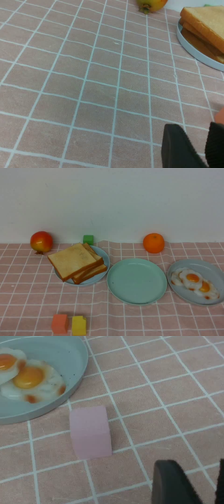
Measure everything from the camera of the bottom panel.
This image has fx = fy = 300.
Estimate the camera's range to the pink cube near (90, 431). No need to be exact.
It's 27 centimetres away.
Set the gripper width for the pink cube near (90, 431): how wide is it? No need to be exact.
It's about 4 centimetres across.
